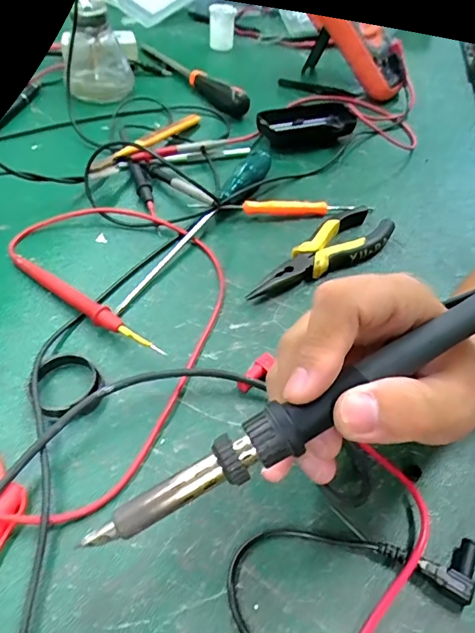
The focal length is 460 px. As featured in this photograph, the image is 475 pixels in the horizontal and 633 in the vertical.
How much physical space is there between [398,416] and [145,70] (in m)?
0.60

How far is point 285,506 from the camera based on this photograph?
0.807 ft

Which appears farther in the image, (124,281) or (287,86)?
(287,86)

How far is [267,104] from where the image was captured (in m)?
0.59

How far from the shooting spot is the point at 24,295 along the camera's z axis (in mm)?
338

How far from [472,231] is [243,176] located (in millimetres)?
218

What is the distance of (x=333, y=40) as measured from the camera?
1.929 feet

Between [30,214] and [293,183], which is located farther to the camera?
[293,183]

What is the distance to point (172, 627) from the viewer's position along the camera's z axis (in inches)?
8.19

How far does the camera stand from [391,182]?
46.6cm

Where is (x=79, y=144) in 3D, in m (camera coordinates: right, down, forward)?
(-0.167, -0.182, 0.482)

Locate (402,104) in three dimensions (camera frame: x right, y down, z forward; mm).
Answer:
(209, -268, 575)

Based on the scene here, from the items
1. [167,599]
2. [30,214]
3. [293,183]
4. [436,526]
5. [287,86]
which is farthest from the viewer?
[287,86]

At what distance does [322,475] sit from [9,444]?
0.18 m

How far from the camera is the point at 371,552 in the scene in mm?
232

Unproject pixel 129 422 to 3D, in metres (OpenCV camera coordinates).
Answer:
(-0.065, 0.064, 0.275)

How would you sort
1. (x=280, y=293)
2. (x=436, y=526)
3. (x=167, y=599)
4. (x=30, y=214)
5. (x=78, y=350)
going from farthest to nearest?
(x=30, y=214) > (x=280, y=293) > (x=78, y=350) > (x=436, y=526) > (x=167, y=599)

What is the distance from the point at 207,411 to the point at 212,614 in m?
0.11

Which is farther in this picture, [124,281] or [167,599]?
[124,281]

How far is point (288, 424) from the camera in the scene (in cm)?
17.0

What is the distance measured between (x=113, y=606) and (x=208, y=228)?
0.29 meters

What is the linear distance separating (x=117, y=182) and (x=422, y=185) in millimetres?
305

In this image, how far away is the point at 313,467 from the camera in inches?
7.92
